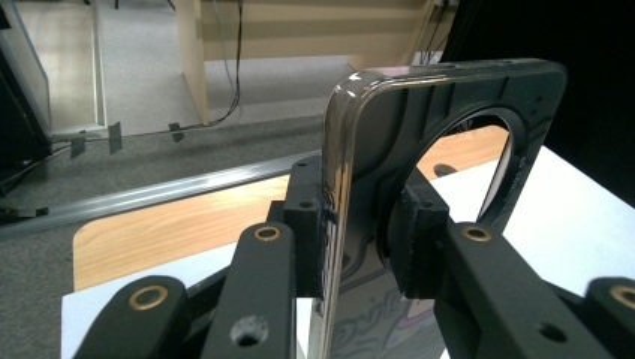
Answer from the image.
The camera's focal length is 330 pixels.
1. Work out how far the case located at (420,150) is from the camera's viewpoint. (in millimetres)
83
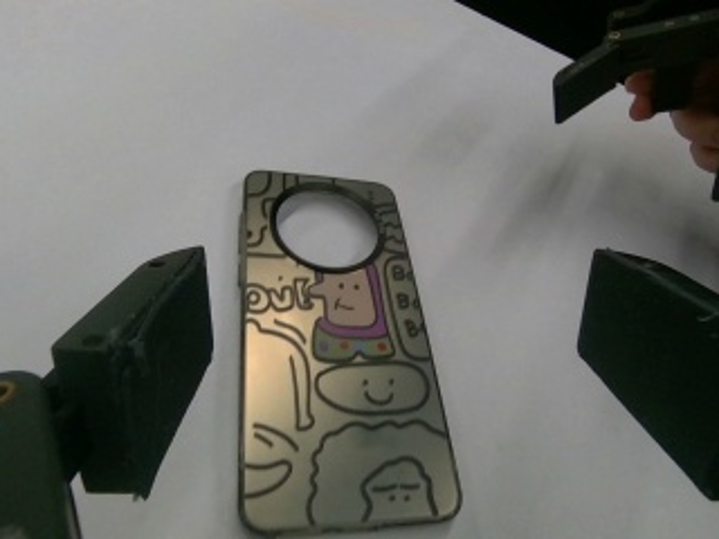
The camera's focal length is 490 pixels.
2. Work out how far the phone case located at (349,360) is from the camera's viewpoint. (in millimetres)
194
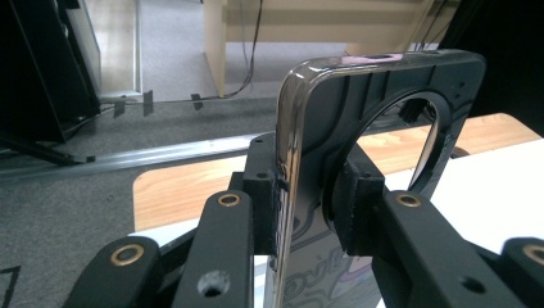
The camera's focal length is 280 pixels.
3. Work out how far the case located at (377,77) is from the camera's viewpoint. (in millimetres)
77
